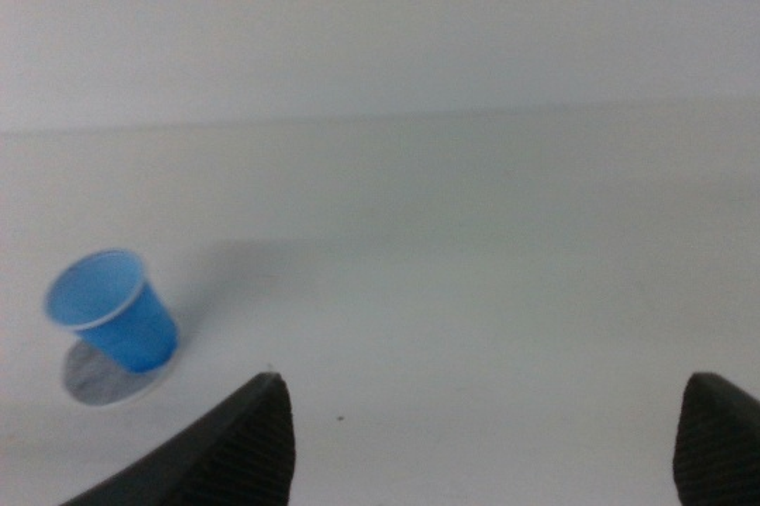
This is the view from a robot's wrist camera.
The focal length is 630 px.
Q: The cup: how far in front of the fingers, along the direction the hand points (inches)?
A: 12.4
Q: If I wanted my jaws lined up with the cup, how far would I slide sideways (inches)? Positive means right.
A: -10.0
